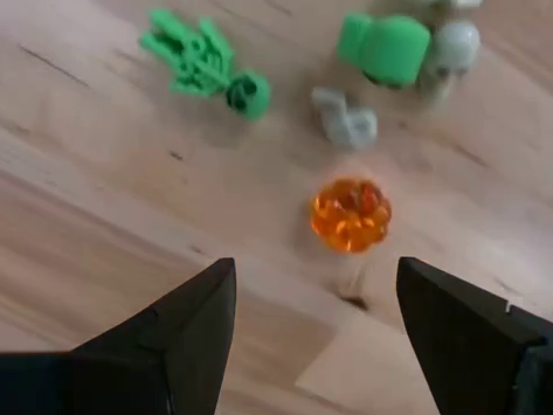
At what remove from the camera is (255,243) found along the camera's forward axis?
124 millimetres

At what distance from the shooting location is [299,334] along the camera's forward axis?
0.139 metres

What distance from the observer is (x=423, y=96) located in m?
0.103

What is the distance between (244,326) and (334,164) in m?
0.069

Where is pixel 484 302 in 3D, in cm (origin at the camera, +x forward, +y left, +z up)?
(7.4, -4.2, -1.9)

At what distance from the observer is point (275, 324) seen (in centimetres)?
13.8

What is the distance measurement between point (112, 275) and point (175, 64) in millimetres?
76

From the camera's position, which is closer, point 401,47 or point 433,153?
point 401,47

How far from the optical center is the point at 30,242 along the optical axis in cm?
12.7

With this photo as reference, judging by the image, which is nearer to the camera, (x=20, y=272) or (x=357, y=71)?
(x=357, y=71)

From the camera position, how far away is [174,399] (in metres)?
0.063

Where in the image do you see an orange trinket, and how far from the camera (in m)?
[350, 215], 0.110 m

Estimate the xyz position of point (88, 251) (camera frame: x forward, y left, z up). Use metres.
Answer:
(0.128, 0.063, -0.015)

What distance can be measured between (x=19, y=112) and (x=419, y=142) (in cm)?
11.5

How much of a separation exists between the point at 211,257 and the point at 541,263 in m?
0.110

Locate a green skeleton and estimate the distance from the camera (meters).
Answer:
(201, 56), 0.096 meters

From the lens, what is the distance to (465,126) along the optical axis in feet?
0.347

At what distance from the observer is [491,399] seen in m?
0.064

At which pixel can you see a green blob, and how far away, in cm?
[382, 43], 7.3 cm
